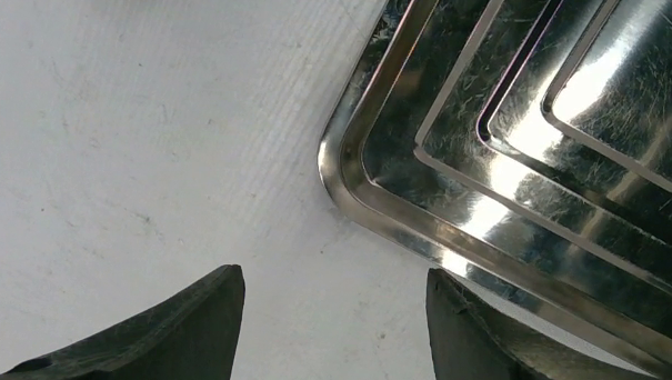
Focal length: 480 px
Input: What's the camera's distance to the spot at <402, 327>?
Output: 26.6 cm
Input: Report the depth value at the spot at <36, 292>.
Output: 28.6 cm
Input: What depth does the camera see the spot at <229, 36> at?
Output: 23.4 cm
